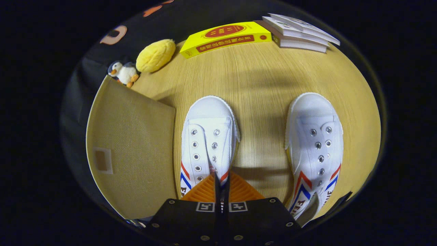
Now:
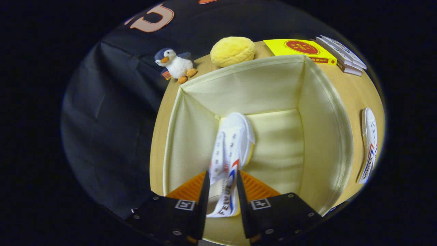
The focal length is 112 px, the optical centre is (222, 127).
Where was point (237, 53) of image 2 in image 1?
[148, 60]
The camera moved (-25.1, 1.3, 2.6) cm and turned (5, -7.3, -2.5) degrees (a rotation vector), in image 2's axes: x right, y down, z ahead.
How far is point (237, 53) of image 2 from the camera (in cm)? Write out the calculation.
In image 1: (148, 60)
Lens distortion: too large to triangulate
Depth ≈ 27.8 cm
